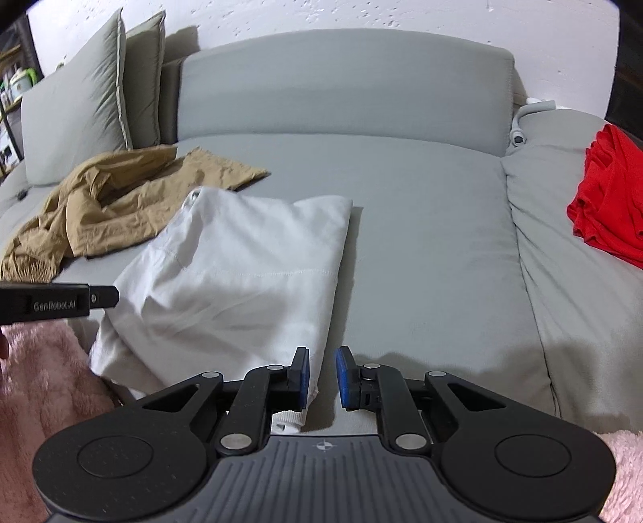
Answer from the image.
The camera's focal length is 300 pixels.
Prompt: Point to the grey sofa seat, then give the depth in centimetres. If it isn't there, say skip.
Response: [422, 225], 35 centimeters

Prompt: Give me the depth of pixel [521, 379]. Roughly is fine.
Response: 19 centimeters.

